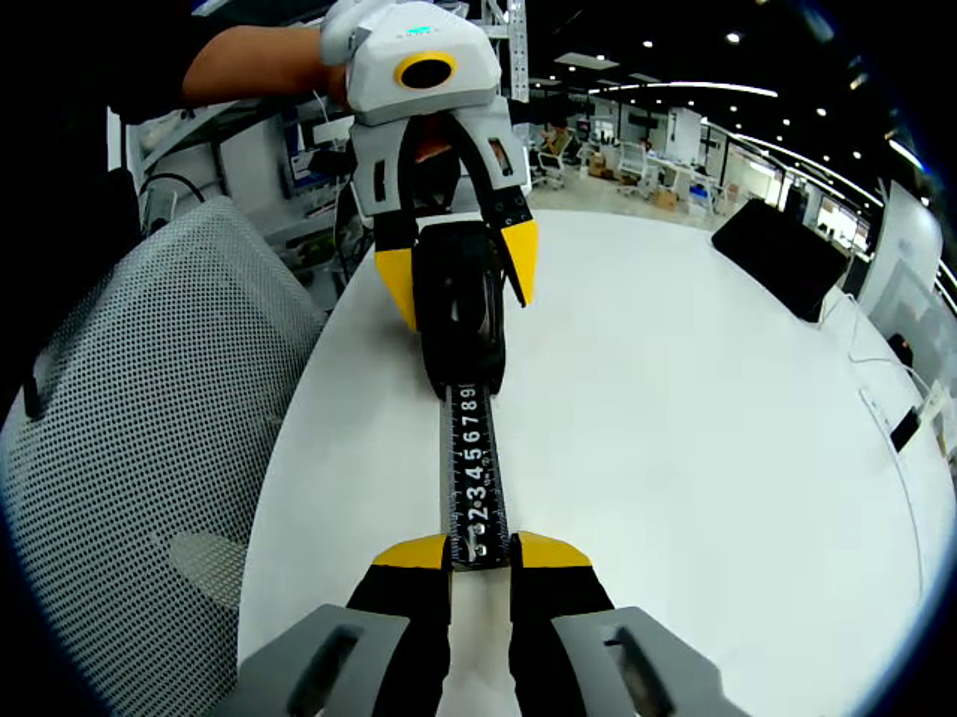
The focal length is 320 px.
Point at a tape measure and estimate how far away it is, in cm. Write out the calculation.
Location: (476, 499)
Edge pixels: (448, 479), (500, 474)
Size in the image = √((500 − 448)² + (479 − 474)²) = 52 px
Physical size ≈ 2.3 cm
Distance = focal length × physical size ÷ size in the image = 320 × 2.3 ÷ 52 = 14.2 cm
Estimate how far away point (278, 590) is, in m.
0.10
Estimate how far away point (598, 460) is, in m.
0.15
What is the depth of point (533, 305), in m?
0.25
